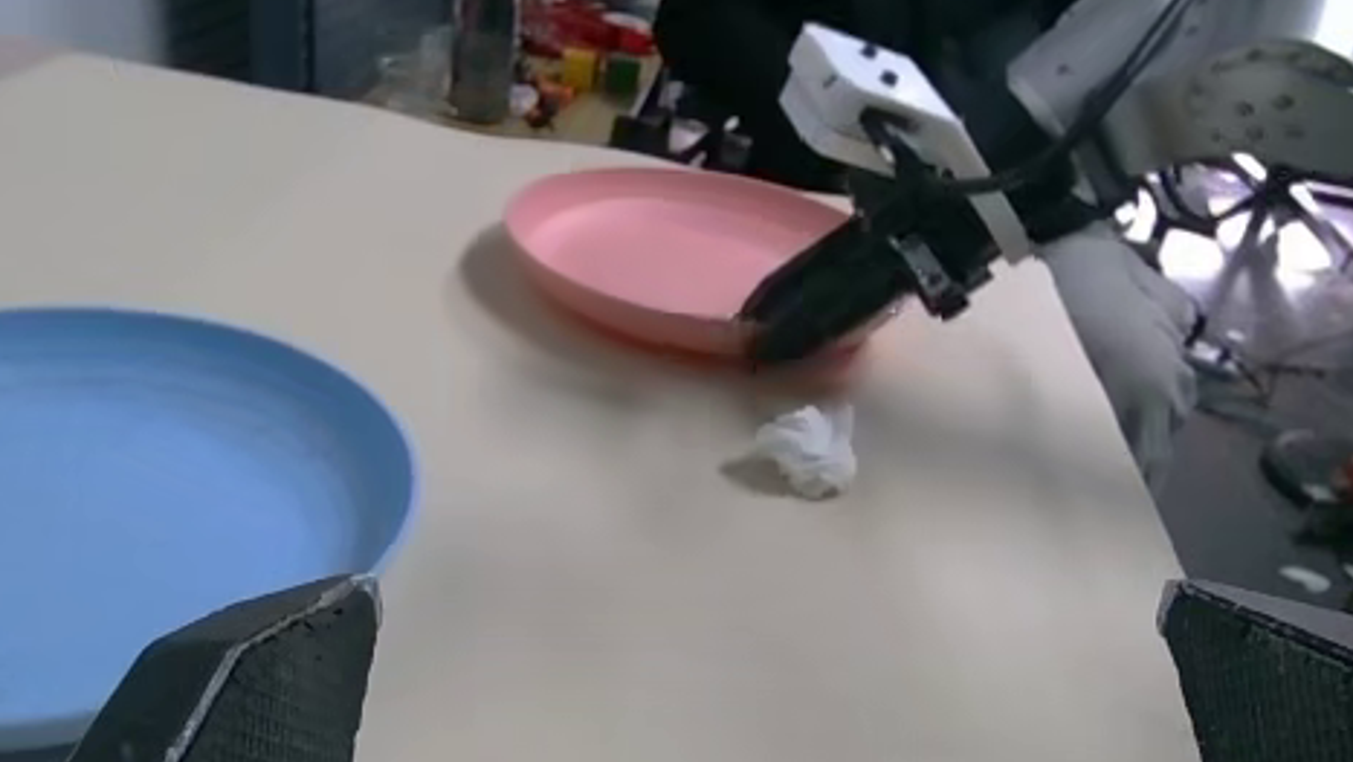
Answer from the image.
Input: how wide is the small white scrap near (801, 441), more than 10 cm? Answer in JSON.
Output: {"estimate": false}
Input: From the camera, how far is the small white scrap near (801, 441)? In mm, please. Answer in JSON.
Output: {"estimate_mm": 415}
